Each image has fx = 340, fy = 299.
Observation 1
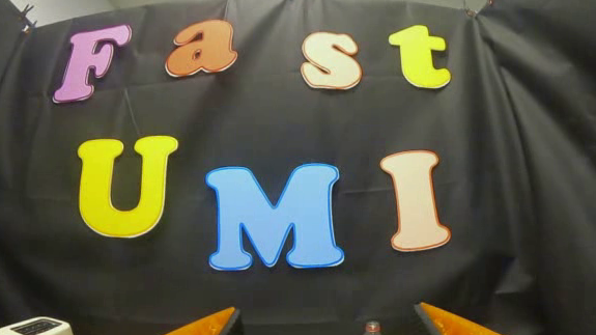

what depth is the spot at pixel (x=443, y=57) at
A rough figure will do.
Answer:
Estimated at 0.99 metres.
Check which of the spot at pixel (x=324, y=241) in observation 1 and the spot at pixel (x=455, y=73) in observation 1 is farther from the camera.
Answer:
Farther: the spot at pixel (x=455, y=73) in observation 1
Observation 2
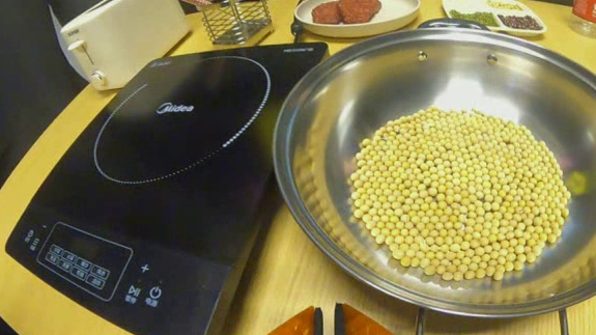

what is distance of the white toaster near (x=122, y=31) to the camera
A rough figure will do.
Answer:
It's 0.45 metres away.
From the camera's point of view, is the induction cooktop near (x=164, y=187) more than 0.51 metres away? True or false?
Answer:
False
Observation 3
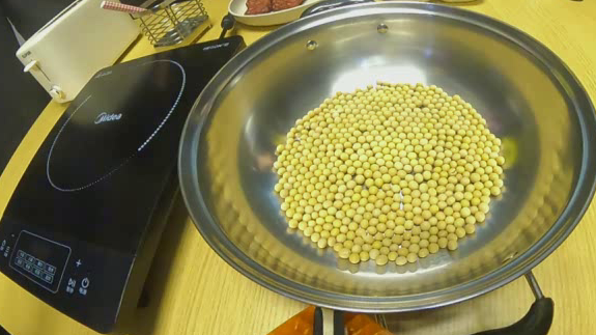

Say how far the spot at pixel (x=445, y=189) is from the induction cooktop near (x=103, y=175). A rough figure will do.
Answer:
0.29 metres
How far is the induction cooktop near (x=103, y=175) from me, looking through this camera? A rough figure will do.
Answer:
Looks like 0.27 metres.
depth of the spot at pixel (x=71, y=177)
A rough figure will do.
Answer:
0.29 metres from the camera.
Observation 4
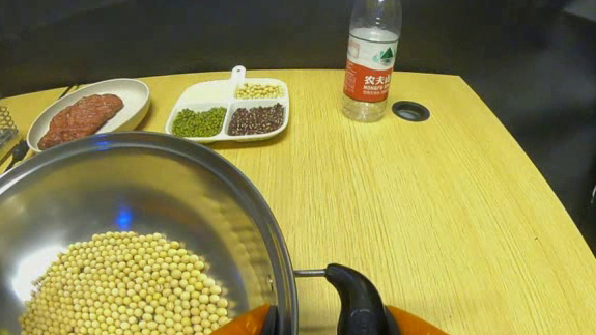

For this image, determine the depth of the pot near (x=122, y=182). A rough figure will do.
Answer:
0.23 metres or so.
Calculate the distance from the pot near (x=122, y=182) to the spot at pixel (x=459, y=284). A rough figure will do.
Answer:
About 0.28 metres apart.
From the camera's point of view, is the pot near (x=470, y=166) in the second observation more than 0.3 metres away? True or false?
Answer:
False
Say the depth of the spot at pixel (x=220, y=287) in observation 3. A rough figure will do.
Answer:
The depth is 0.24 metres.
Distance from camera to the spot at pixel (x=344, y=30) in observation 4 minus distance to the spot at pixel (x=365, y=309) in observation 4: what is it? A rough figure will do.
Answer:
It's 0.38 metres farther away.
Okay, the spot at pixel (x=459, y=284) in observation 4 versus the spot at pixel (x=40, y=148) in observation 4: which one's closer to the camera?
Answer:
The nearer one is the spot at pixel (x=459, y=284) in observation 4.
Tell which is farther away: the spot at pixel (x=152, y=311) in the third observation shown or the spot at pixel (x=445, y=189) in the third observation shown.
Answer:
The spot at pixel (x=152, y=311) in the third observation shown lies farther out.
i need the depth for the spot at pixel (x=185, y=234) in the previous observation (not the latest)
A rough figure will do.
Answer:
That's 0.27 metres.
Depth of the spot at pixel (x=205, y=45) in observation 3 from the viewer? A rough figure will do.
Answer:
Around 0.37 metres.
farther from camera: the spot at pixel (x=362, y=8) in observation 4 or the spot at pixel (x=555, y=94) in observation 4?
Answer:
The spot at pixel (x=555, y=94) in observation 4 is the farther one.
